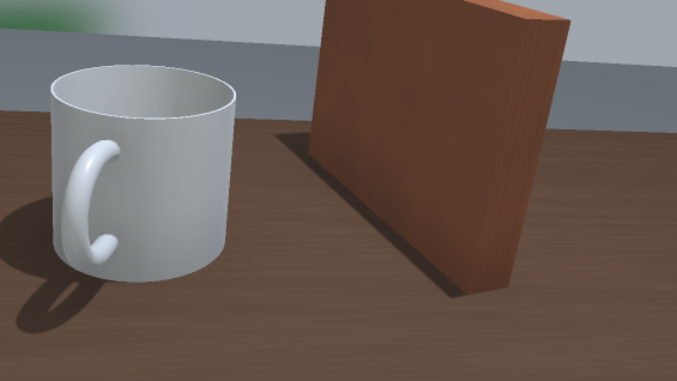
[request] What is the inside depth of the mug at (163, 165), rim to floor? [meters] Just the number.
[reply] 0.08
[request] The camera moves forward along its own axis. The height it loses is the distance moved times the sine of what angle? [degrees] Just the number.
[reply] 24
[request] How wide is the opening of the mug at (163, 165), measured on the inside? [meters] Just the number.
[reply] 0.08
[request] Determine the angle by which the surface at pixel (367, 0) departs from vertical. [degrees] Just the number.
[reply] 0
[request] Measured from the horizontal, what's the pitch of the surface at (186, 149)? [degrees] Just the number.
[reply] 90
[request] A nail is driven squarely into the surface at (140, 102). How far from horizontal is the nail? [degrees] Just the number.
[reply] 0
